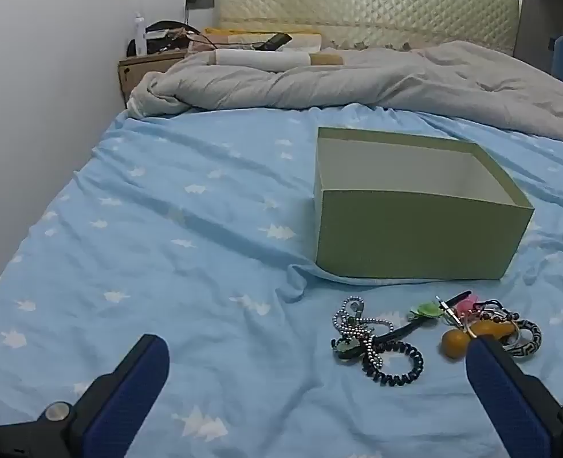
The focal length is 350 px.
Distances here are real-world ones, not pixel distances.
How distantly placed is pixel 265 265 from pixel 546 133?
945 millimetres

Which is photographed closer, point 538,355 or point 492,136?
point 538,355

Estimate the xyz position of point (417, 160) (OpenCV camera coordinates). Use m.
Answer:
(0.194, -0.100, 0.475)

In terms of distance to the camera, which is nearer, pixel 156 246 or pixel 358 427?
pixel 358 427

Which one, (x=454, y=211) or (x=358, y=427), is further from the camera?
(x=454, y=211)

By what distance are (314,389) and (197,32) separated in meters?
1.885

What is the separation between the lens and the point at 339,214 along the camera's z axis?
33.6 cm

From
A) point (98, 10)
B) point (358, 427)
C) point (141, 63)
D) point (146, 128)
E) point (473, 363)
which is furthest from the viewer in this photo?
point (141, 63)

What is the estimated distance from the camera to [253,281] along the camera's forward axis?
38.1 centimetres

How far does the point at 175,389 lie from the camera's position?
271 millimetres

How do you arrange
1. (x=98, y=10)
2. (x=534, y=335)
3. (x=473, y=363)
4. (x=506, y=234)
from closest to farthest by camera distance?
(x=473, y=363), (x=534, y=335), (x=506, y=234), (x=98, y=10)

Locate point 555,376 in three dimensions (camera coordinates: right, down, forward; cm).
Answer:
(27.0, 14.9, 24.9)

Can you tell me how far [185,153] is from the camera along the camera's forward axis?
25.17 inches

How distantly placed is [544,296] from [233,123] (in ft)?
2.207

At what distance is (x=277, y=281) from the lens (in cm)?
37.9

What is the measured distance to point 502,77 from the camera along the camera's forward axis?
1036 millimetres

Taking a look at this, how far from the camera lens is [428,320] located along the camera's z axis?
1.084 ft

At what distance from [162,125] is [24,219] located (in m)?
0.672

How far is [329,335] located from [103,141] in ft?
2.257

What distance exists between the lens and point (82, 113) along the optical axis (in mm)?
1257

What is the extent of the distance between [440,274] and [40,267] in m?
0.513

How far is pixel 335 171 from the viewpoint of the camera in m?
0.497

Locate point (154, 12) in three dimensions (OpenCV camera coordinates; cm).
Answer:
(-76.1, -124.2, 166.6)
